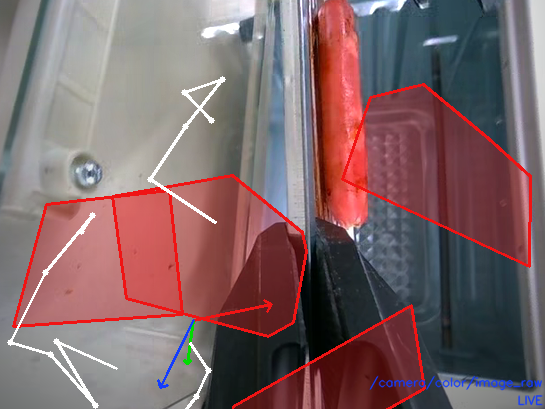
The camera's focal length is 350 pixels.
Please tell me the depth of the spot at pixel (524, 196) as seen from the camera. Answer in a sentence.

The photo places the spot at pixel (524, 196) at a depth of 6.6 inches.

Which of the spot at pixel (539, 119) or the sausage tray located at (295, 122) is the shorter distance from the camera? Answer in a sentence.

Of the sausage tray located at (295, 122) and the spot at pixel (539, 119), the one nearer the lens is the sausage tray located at (295, 122).

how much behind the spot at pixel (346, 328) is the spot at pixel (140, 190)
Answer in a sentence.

The depth of the spot at pixel (140, 190) exceeds that of the spot at pixel (346, 328) by 5.6 inches.

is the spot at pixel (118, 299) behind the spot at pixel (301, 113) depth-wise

yes

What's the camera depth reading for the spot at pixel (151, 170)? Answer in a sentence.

The depth at the spot at pixel (151, 170) is 8.3 inches.

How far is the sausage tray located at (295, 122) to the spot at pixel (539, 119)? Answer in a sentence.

The direct distance between the sausage tray located at (295, 122) and the spot at pixel (539, 119) works out to 5.8 inches.

